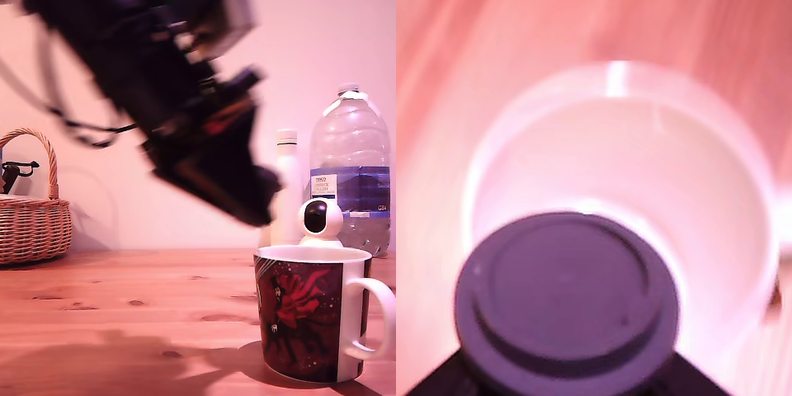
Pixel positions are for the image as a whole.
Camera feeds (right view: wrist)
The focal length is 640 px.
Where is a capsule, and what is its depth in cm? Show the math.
Pixel: (567, 311)
Edge pixels: (479, 244), (640, 389)
Size in pixels = sqrt((640 - 479)**2 + (389 - 244)**2) = 217 px
Physical size ~ 3.0 cm
Depth = focal length * physical size / size in pixels = 640 * 3.0 / 217 = 8.8 cm
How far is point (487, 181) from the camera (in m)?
0.174
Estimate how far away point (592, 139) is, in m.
0.193
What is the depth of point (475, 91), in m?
0.268
